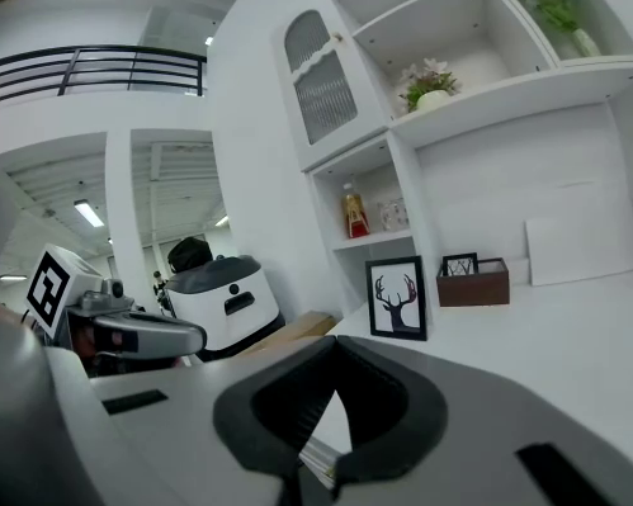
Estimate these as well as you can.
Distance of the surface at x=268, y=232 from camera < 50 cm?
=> No.
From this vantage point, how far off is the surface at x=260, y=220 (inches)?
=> 50.7 in.
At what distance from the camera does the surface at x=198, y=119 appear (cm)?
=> 153.7 cm.
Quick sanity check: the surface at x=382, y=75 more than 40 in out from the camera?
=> No.
